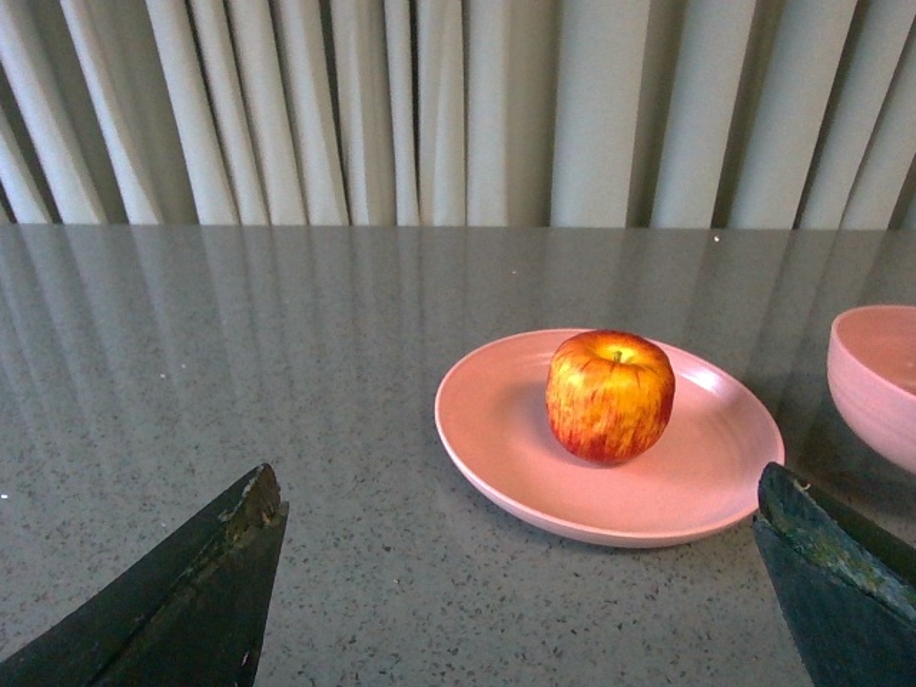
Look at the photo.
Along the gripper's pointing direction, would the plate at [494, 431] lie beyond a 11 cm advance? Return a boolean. true
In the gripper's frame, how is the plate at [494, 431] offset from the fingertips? 1.4 cm to the right, 14.7 cm down and 20.0 cm forward
